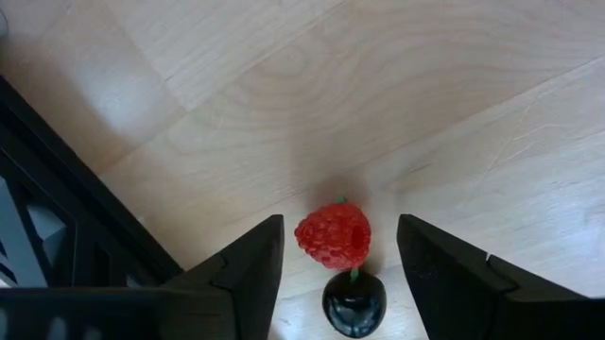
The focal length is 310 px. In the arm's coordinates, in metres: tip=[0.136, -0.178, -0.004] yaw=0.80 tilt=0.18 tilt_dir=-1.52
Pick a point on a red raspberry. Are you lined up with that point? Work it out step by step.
Red raspberry: pixel (333, 234)
Where the gripper would land: (333, 226)
Error right in the image ≈ -0.001 m
Error up in the image ≈ 0.002 m
Image right, in the arm's axes = (cos(yaw), sin(yaw)) = (cos(0.80), sin(0.80)) = (0.697, 0.717)
Image up, in the arm's axes = (-sin(yaw), cos(yaw)) = (-0.717, 0.697)
Move = error right × image right + error up × image up = -0.001 × (0.697, 0.717) + 0.002 × (-0.717, 0.697) = (-0.002, 0.001) m
Target = tip + move = (0.136, -0.178) + (-0.002, 0.001) = (0.134, -0.177) m
Distance to move = √((-0.002)² + 0.001²) = 0.002 m
Lined up (within 0.02 m)? 0.002 < 0.02, so yes
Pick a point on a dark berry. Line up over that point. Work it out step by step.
Dark berry: pixel (354, 302)
Where the gripper would land: (333, 226)
Error right in the image ≈ 0.009 m
Error up in the image ≈ -0.030 m
Image right, in the arm's axes = (cos(yaw), sin(yaw)) = (cos(0.80), sin(0.80)) = (0.697, 0.717)
Image up, in the arm's axes = (-sin(yaw), cos(yaw)) = (-0.717, 0.697)
Move = error right × image right + error up × image up = 0.009 × (0.697, 0.717) + (-0.030) × (-0.717, 0.697) = (0.028, -0.014) m
Target = tip + move = (0.136, -0.178) + (0.028, -0.014) = (0.164, -0.192) m
Distance to move = √(0.028² + (-0.014)²) = 0.031 m
Lined up to begin with (within 0.02 m)? 0.031 ≥ 0.02, so no
